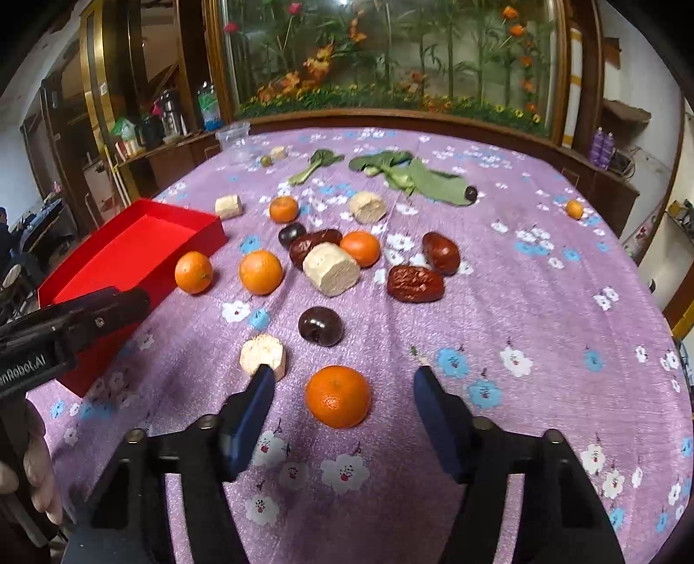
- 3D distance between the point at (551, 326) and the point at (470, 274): 88 millimetres
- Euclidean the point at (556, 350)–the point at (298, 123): 1424 millimetres
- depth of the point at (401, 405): 144 millimetres
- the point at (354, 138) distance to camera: 545 millimetres
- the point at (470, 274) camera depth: 216 millimetres
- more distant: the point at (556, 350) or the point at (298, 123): the point at (298, 123)
